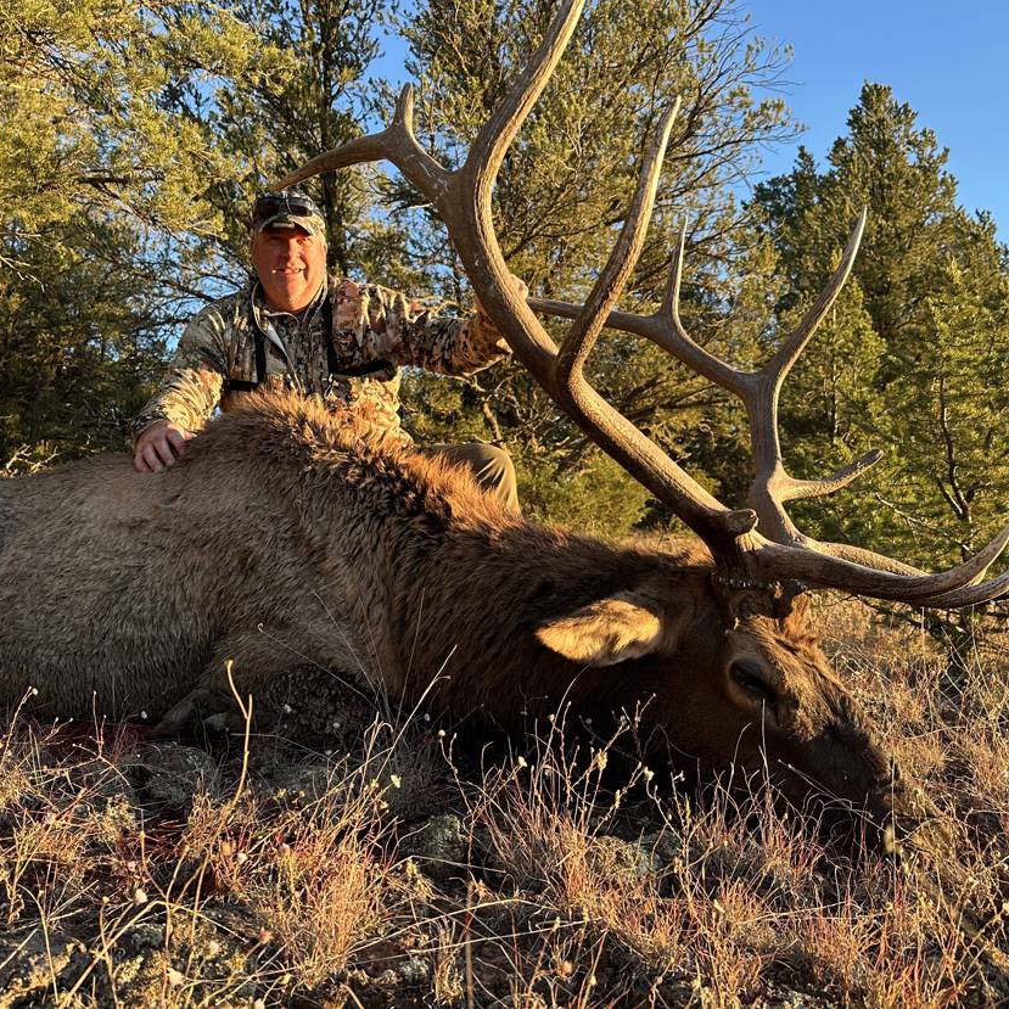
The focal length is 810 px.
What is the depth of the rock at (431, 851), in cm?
231.2
